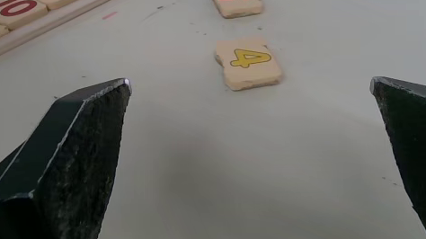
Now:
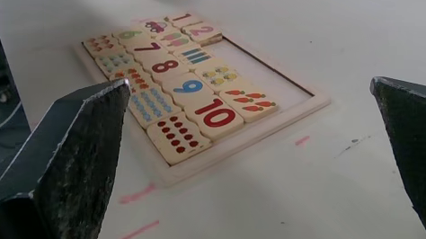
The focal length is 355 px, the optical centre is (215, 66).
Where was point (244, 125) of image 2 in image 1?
[48, 11]
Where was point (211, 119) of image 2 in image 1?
[9, 11]
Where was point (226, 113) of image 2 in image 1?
[26, 3]
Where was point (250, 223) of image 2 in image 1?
[47, 84]
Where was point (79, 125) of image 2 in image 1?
on the gripper
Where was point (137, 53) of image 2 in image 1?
out of view
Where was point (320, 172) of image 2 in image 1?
[124, 34]
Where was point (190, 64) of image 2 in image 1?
out of view
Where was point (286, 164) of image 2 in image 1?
[90, 35]
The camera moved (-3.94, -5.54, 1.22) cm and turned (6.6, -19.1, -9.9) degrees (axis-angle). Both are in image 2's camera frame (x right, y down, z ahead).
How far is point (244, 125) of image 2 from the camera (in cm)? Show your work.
Same point in image 1: (48, 11)
Lens distortion: small
With the camera's turn undone = (48, 11) rotated by (-6.6, 19.1, 9.9) degrees = (185, 40)
Shift in y = 40 - 125 = -85 px
Pixels from centre = 40 - 66 = -26 px
Depth = (focal length × move down - pixels from centre × move ahead) / shift = (355 × (-5.54) - (-26) × 1.22) / (-85) = (-1966.7 - (-31.72)) / (-85) = -1934.98 / (-85) = 22.8 cm
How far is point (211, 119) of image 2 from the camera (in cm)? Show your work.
Same point in image 1: (9, 11)
Lens distortion: small
With the camera's turn undone = (9, 11) rotated by (-6.6, 19.1, 9.9) degrees = (154, 36)
Shift in y = 36 - 119 = -83 px
Pixels from centre = 36 - 66 = -30 px
Depth = (focal length × move down - pixels from centre × move ahead) / shift = (355 × (-5.54) - (-30) × 1.22) / (-83) = (-1966.7 - (-36.6)) / (-83) = -1930.1 / (-83) = 23.3 cm
